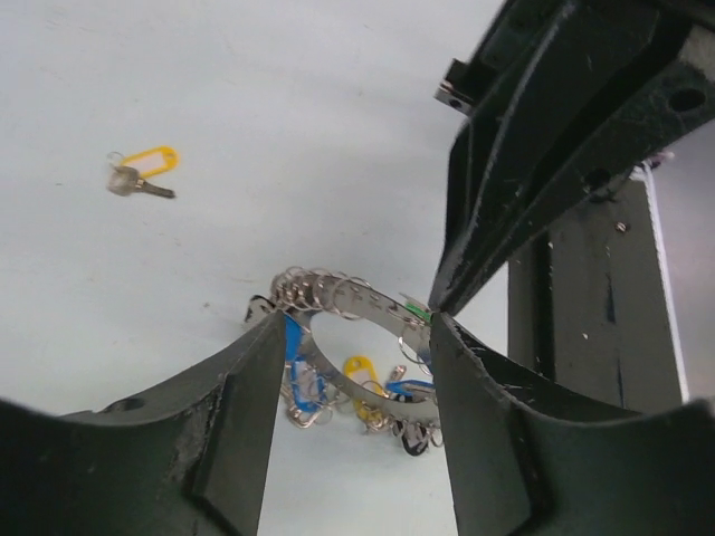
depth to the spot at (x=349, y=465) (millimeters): 311
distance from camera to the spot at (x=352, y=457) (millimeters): 313
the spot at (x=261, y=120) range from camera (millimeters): 418
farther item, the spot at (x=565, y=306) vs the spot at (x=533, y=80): spot at (x=565, y=306)
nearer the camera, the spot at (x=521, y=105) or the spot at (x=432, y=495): spot at (x=521, y=105)
